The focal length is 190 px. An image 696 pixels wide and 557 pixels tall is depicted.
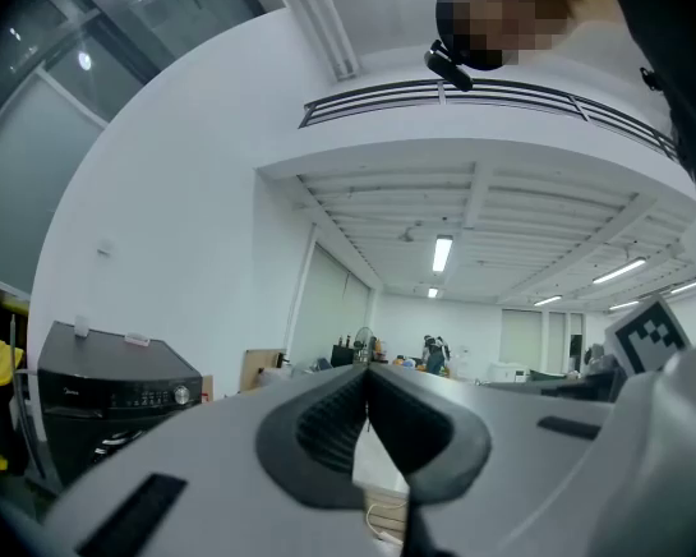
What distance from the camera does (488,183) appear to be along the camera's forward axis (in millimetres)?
1243

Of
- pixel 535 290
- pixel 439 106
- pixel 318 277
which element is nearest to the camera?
pixel 439 106

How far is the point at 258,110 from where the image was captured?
1410 millimetres

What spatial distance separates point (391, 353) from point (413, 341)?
76.8cm

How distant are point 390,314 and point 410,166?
512.4cm

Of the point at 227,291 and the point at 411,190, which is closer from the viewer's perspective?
the point at 227,291

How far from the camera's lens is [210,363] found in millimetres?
1353

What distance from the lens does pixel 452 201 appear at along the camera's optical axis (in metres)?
1.800

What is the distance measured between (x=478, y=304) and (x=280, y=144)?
21.377 feet

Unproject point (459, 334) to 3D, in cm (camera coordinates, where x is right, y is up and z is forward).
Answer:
(341.2, -176.0, 532.5)

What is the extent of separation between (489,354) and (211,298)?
6.797m

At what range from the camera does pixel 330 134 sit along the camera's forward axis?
4.331ft

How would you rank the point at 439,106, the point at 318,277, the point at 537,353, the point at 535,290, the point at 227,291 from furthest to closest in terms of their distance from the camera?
the point at 537,353
the point at 535,290
the point at 318,277
the point at 227,291
the point at 439,106

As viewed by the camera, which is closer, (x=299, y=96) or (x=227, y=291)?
(x=227, y=291)

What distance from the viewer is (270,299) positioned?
199.6 cm

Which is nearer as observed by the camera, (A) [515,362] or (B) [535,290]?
(B) [535,290]

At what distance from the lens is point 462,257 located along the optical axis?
3011mm

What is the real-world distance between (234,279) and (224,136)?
3.924ft

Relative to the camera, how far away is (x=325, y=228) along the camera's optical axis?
2.749m

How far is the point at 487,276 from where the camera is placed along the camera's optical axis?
361.3cm

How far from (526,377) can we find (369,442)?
540.9cm

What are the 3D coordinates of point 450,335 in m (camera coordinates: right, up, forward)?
(3.131, -1.793, 5.391)

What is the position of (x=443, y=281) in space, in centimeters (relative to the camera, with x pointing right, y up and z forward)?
(223.0, -8.6, 418.7)
